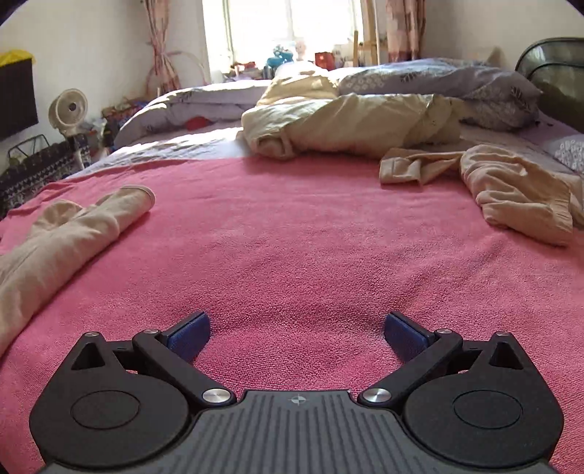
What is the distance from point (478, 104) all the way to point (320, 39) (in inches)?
93.18

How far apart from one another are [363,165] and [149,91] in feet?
9.05

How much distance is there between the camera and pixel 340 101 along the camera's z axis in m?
0.46

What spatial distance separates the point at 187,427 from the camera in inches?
1.77

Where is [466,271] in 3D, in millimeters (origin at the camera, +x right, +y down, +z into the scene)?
(123, 15, 173)

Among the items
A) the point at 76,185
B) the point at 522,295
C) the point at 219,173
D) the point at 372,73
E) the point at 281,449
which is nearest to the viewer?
the point at 281,449

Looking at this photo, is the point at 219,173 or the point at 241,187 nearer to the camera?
the point at 241,187

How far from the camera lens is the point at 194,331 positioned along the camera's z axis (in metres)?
0.11

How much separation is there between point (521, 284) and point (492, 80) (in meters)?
0.98

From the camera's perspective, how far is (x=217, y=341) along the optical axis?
0.14m

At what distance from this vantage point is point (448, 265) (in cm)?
18.1

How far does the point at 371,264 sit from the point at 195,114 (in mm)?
1085

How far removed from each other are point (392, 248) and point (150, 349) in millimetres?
186

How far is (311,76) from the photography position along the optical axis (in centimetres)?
82.4

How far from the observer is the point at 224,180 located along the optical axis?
1.286 ft

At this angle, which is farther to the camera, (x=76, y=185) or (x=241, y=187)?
(x=76, y=185)

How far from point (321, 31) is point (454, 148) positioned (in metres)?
2.74

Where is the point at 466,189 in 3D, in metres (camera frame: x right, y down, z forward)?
(0.222, -0.081, 0.307)

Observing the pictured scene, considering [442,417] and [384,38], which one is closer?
[442,417]

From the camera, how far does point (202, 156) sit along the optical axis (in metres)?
0.56

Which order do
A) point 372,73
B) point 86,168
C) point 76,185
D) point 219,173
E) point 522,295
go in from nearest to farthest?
point 522,295 → point 219,173 → point 76,185 → point 86,168 → point 372,73

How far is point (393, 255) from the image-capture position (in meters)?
0.20

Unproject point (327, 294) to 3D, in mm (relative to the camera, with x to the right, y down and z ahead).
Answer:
(18, 26, 166)
